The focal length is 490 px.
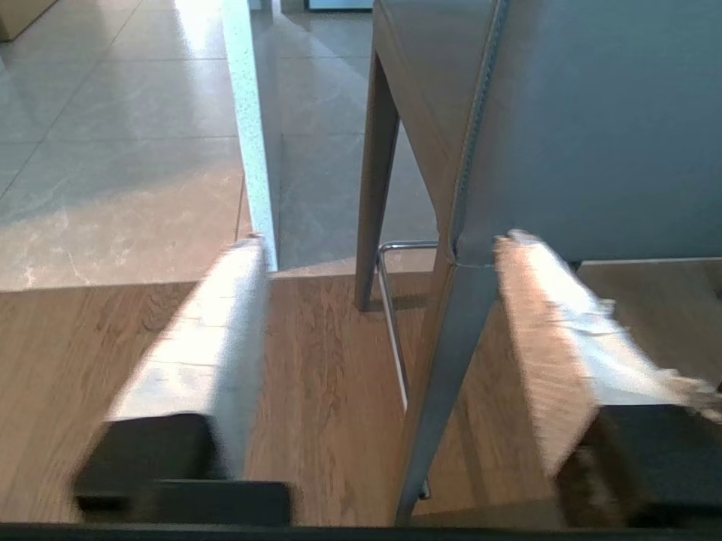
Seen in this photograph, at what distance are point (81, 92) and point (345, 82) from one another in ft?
3.033

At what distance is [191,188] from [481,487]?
0.989 m

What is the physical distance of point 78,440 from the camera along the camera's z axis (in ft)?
2.550

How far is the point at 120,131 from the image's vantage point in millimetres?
1463

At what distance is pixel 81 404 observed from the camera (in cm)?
81.9

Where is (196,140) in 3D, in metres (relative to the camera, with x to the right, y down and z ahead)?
(-0.494, -0.390, 1.444)

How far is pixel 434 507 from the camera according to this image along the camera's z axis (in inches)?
28.90

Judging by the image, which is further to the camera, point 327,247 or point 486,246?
point 327,247

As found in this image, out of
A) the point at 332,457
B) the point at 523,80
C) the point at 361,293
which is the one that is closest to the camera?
the point at 523,80

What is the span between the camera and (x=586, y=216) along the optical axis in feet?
0.976

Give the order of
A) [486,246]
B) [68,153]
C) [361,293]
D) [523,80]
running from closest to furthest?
[523,80] → [486,246] → [361,293] → [68,153]

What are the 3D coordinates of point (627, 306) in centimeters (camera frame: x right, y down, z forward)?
(56.1, 7.5, 104.2)

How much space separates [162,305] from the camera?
3.223ft

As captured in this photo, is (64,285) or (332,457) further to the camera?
(64,285)

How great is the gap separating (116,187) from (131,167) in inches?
3.92

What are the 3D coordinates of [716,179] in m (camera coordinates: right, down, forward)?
(0.202, -0.052, 0.284)

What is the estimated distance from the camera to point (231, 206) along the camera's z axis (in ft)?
4.025

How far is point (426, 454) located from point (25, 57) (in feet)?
7.134

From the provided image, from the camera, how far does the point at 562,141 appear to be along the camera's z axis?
25.7 cm

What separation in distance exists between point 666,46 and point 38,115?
1805mm

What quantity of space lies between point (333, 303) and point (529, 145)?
0.775m

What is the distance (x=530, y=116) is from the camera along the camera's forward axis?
0.245 meters

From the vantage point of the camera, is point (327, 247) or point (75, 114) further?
point (75, 114)
